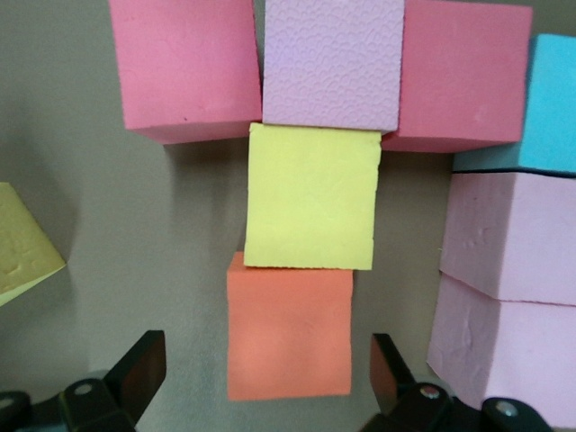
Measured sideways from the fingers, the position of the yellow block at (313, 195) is 2.1 centimeters right.
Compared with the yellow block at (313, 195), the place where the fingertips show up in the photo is lower.
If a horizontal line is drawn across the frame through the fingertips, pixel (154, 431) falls below it.
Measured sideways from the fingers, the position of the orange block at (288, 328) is 0.9 centimeters right.
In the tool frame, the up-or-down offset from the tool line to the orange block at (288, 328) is 1.2 centimeters up.
